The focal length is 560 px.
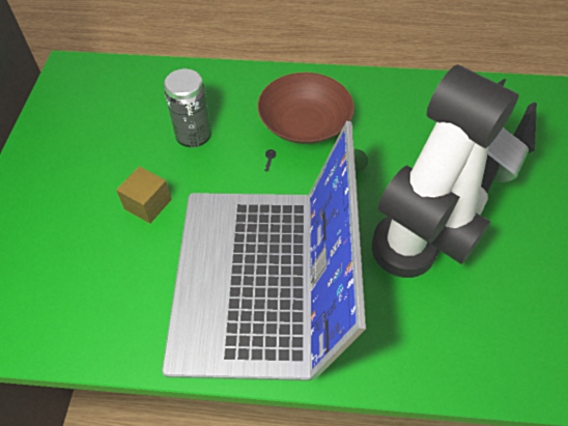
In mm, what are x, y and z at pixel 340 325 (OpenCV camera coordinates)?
(68, 137, 685)

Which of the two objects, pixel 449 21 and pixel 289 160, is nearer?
pixel 289 160

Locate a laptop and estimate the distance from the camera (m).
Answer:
(270, 280), 0.859 m

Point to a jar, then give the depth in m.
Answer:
[188, 108], 0.932 m

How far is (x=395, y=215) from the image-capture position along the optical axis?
77.9cm

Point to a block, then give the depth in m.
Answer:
(144, 194), 0.894 m

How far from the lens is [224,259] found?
88.0 cm

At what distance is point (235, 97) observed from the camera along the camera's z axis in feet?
3.590

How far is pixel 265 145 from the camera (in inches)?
40.37

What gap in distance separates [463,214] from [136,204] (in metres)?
0.505

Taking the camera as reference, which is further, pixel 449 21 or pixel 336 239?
pixel 449 21

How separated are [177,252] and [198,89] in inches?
10.67

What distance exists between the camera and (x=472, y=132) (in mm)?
691

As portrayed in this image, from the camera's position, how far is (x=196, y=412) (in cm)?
155.3

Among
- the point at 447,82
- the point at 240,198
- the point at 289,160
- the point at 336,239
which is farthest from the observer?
the point at 289,160

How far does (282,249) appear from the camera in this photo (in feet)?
2.916

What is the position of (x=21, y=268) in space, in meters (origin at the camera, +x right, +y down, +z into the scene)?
(-0.416, 0.088, 0.886)

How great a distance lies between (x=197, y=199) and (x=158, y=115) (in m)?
0.229

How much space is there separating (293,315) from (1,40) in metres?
0.798

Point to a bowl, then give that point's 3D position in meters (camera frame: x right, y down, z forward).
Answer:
[305, 107], at (0.041, -0.205, 1.074)

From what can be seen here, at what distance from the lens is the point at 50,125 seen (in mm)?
1055
